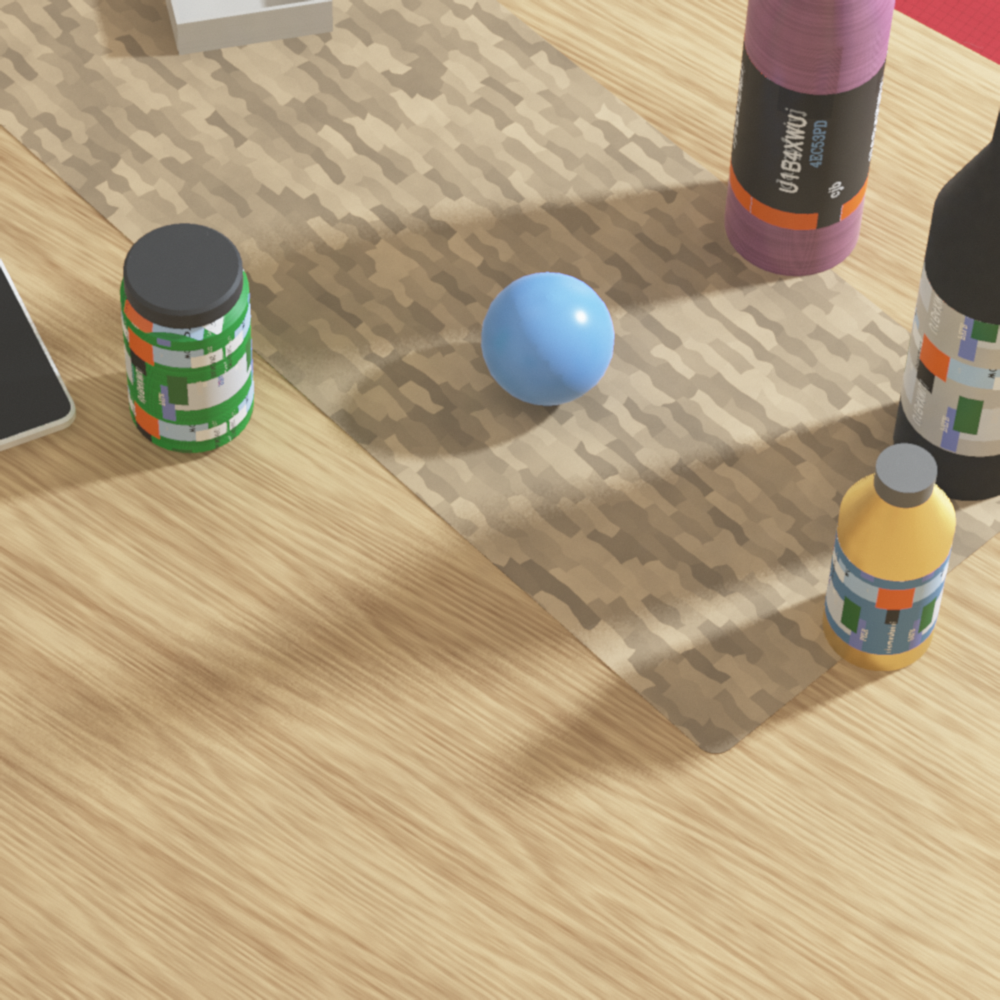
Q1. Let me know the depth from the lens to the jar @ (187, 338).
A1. ~1.99 meters

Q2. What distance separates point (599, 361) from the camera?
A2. ~2.06 meters

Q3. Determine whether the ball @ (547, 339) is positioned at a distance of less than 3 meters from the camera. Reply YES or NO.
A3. YES

